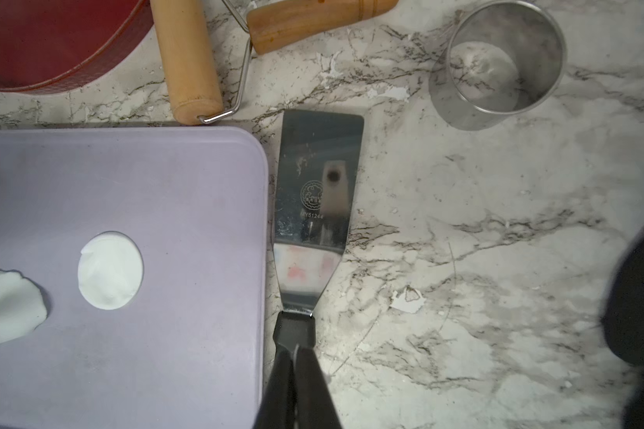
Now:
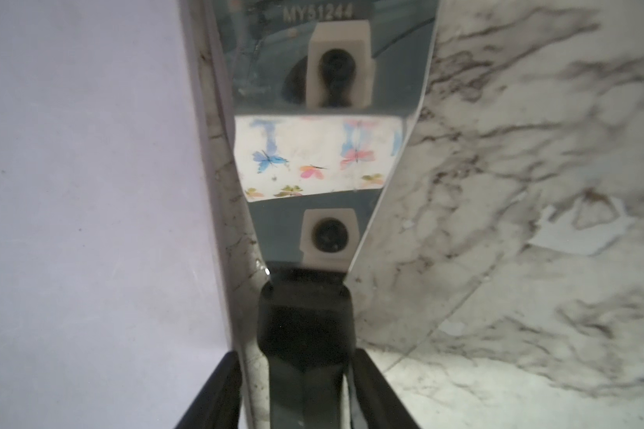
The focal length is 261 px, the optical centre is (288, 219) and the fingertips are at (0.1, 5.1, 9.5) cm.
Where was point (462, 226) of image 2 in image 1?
[364, 297]
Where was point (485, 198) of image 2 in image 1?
[372, 285]
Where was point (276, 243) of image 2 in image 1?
[289, 295]
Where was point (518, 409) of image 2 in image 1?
[399, 397]
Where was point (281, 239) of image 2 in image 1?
[291, 294]
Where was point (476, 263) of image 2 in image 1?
[371, 314]
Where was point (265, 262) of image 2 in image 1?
[282, 307]
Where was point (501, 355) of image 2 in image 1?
[387, 363]
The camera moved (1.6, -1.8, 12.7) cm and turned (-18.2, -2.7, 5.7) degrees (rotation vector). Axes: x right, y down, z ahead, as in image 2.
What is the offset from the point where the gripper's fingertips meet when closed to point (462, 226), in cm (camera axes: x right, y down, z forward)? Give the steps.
Same point in image 1: (364, 297)
Lens distortion: small
Without the rotation = (364, 297) rotated by (18.2, 2.7, -5.7) degrees = (378, 204)
Disparity in x = 378 - 462 = -84 px
Pixels from centre = 378 - 288 = 90 px
Depth = (focal length * move right - pixels from centre * move ahead) / disparity = (261 * 1.6 - 90 * 12.7) / (-84) = (417.6 - 1143) / (-84) = -725.4 / (-84) = 8.6 cm
Right of the camera = (x - centre x) * depth / focal length = (462 - 288) * 8.6 / 261 = 5.7 cm
Down from the camera = (y - centre y) * depth / focal length = (226 - 219) * 8.6 / 261 = 0.2 cm
Offset = (right, down, depth) - fingertips = (5.7, 0.2, 8.6) - (0.1, 5.1, 9.5) = (5.6, -4.9, -0.9) cm
Between the fingers? no
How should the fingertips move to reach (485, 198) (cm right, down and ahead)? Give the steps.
Same point in image 1: (372, 285)
Lens distortion: small
Without the rotation = (372, 285) rotated by (18.2, 2.7, -5.7) degrees = (386, 192)
Disparity in x = 386 - 485 = -99 px
Pixels from centre = 386 - 288 = 98 px
Depth = (focal length * move right - pixels from centre * move ahead) / disparity = (261 * 1.6 - 98 * 12.7) / (-99) = (417.6 - 1244.6) / (-99) = -827 / (-99) = 8.4 cm
Right of the camera = (x - centre x) * depth / focal length = (485 - 288) * 8.4 / 261 = 6.3 cm
Down from the camera = (y - centre y) * depth / focal length = (198 - 219) * 8.4 / 261 = -0.7 cm
Offset = (right, down, depth) - fingertips = (6.3, -0.7, 8.4) - (0.1, 5.1, 9.5) = (6.2, -5.8, -1.1) cm
Between the fingers? no
